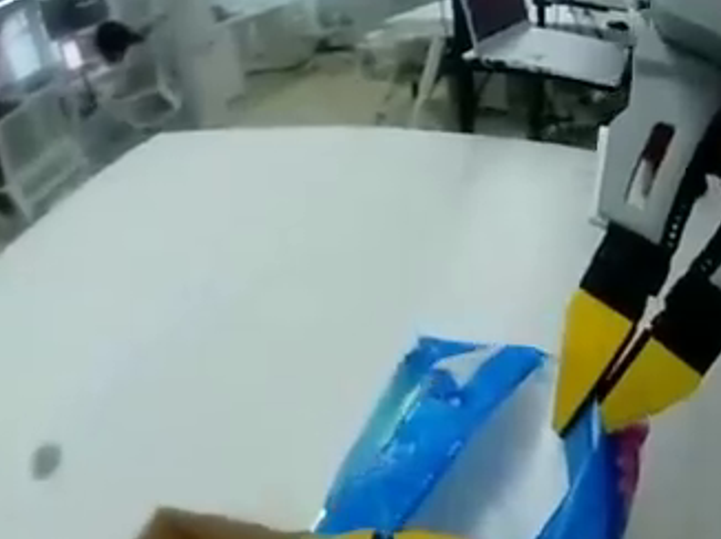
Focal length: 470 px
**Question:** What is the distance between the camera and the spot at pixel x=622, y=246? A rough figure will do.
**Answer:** 12cm

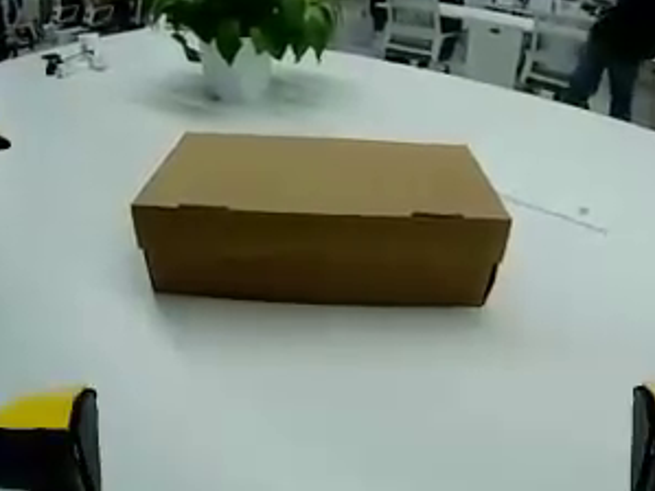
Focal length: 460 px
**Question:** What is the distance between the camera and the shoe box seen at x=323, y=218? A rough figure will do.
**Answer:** 34cm

